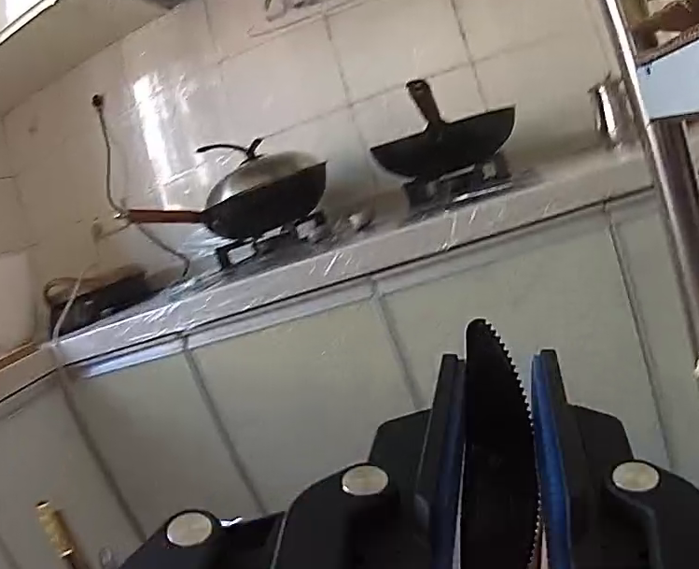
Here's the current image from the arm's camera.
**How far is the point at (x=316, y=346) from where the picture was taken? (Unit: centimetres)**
98.6 cm.

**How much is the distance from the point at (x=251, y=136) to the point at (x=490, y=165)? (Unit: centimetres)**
71.5 cm.

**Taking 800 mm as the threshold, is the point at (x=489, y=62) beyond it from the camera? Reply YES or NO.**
YES.

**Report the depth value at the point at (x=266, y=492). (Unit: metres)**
1.095 m.

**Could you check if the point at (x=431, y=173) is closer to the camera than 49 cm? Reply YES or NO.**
NO.

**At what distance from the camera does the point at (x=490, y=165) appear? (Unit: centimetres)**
108.6 cm.

